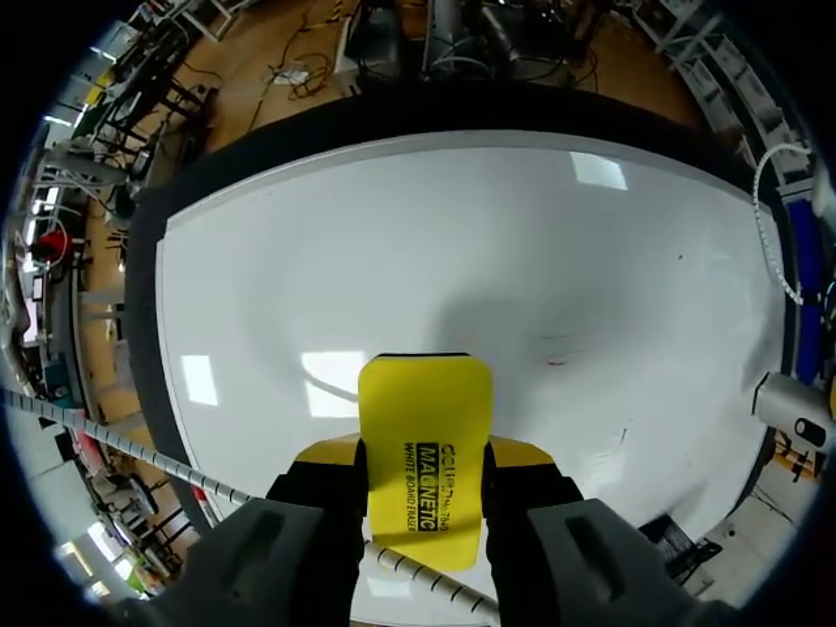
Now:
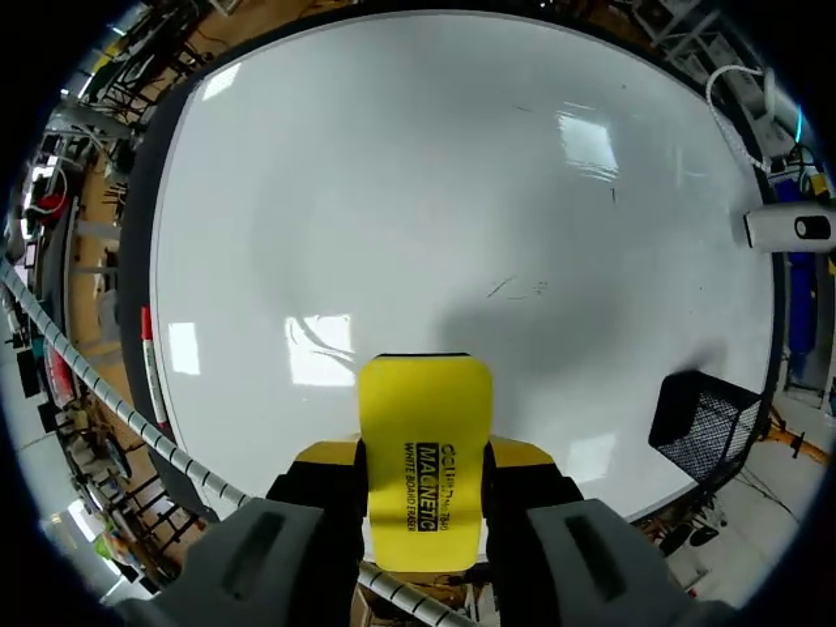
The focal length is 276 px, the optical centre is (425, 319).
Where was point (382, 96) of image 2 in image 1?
hidden
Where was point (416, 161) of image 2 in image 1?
hidden
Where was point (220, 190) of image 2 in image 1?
[238, 423]
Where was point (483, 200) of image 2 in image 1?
hidden
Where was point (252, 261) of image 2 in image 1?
hidden
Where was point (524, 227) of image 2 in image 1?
hidden
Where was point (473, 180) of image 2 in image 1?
hidden
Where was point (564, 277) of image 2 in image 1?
hidden
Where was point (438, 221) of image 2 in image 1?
hidden
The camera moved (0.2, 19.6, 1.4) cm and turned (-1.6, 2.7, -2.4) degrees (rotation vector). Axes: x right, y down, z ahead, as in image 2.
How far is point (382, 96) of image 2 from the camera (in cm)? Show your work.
Match in image 1: hidden, so can't triangulate
Depth ≈ 16.5 cm
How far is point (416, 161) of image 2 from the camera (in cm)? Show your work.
Match in image 1: hidden, so can't triangulate
Depth ≈ 17.0 cm
